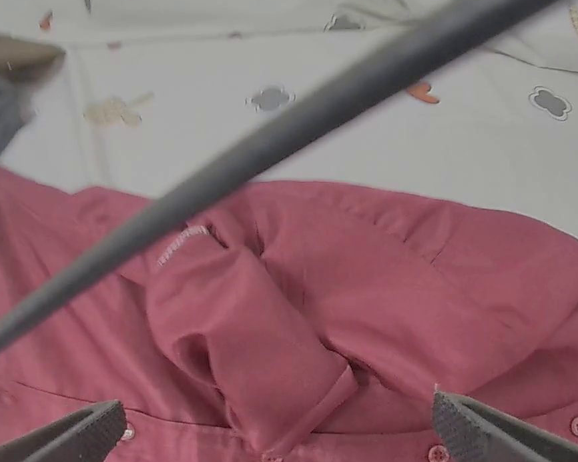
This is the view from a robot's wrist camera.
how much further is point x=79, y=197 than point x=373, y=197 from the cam Around 37 mm deeper.
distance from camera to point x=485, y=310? Point x=485, y=310 sits about 192 mm away.
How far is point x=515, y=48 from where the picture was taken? Roughly 312 mm from the viewpoint.
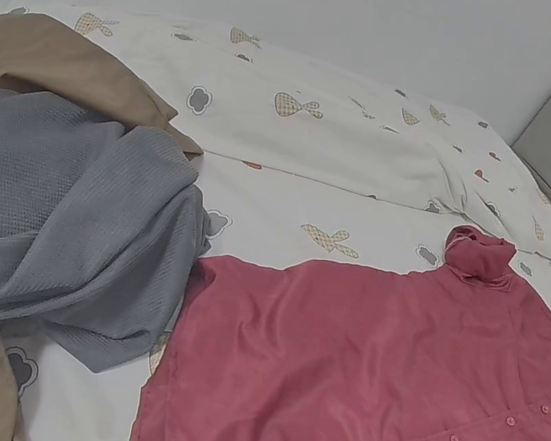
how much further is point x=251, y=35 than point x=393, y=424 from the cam Around 646 mm deeper.
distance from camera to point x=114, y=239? Point x=114, y=239 sits about 263 mm away.
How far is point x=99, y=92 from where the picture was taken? Roughly 330 mm from the viewpoint.
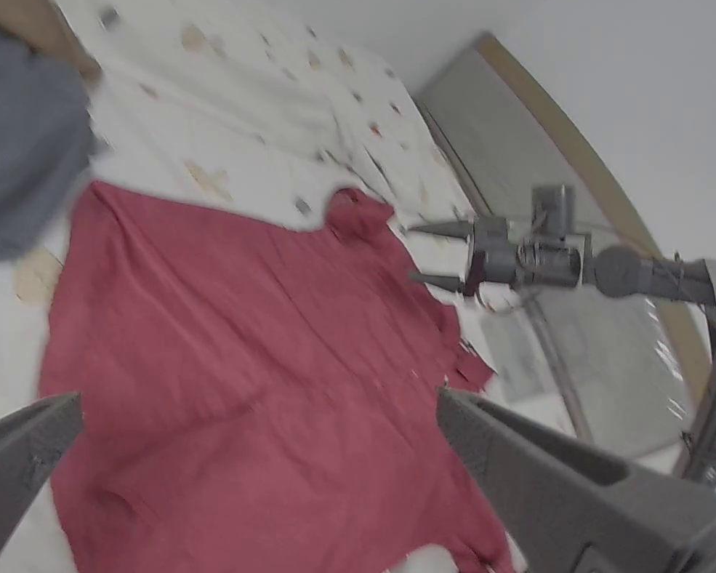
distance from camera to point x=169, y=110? Point x=169, y=110 sits about 475 mm away.
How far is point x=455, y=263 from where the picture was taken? Roughly 919 mm from the viewpoint.
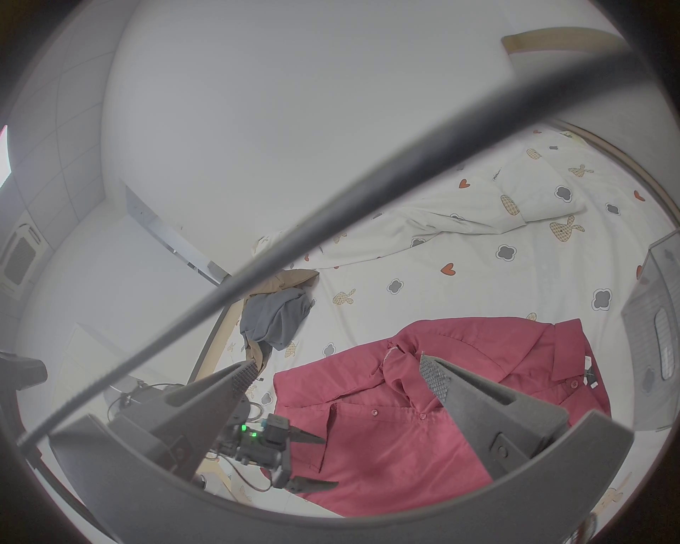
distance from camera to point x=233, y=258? Point x=233, y=258 sits about 1819 mm away.
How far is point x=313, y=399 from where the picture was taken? Roughly 402 mm from the viewpoint.
